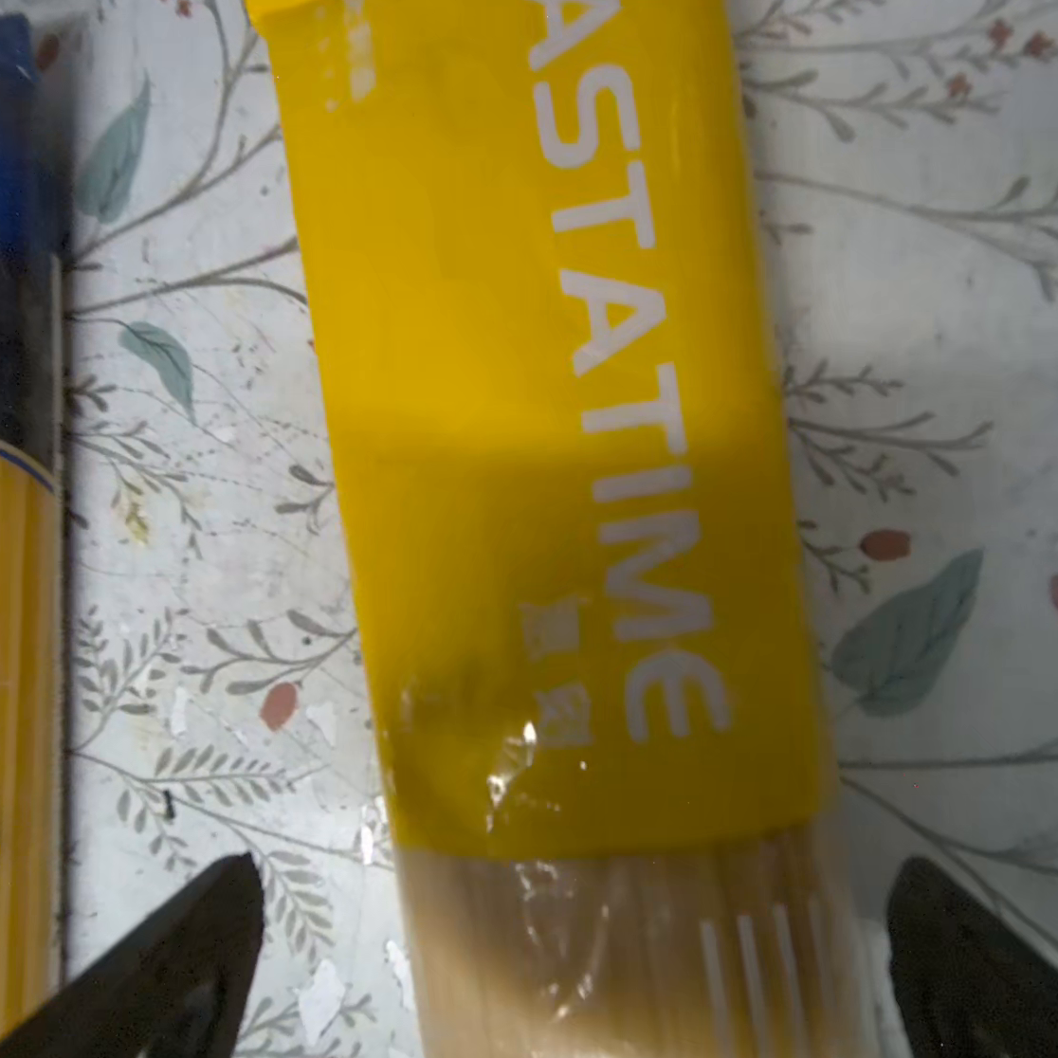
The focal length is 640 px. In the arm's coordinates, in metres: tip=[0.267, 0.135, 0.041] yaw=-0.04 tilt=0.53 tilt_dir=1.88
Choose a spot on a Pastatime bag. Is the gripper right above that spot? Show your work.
Pastatime bag: at (535, 418)
Spot straight below the gripper: (569, 889)
Error right in the picture ≈ -0.005 m
Error up in the picture ≈ 0.067 m
Picture right, in the arm's axes = (cos(yaw), sin(yaw)) = (cos(-0.04), sin(-0.04)) = (0.999, -0.040)
Picture up, in the arm's axes = (-sin(yaw), cos(yaw)) = (0.040, 0.999)
Move = error right · picture right + error up · picture up = -0.005 · (0.999, -0.040) + 0.067 · (0.040, 0.999) = (-0.002, 0.067) m
New position = tip + move = (0.267, 0.135) + (-0.002, 0.067) = (0.265, 0.202) m
Distance to move = √((-0.002)² + 0.067²) = 0.067 m
Lined up (within 0.02 m)? 0.067 ≥ 0.02, so no
